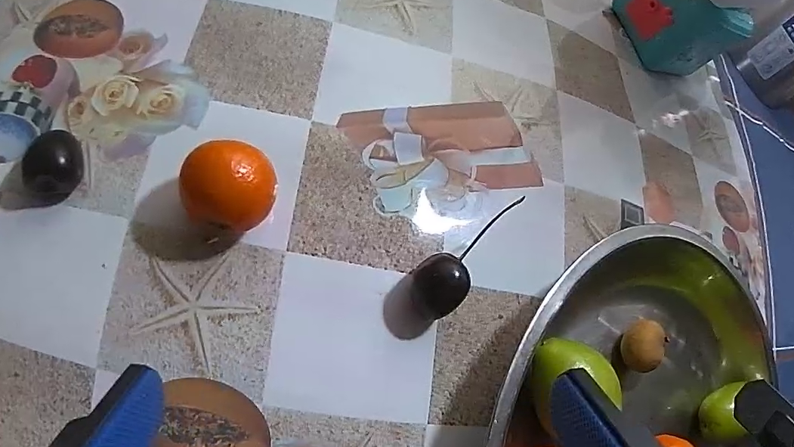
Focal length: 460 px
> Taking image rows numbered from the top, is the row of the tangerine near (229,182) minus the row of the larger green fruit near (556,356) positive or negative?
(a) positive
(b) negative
b
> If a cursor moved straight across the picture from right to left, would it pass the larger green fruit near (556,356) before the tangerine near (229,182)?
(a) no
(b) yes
b
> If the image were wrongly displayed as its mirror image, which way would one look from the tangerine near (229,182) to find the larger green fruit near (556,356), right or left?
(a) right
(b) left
b
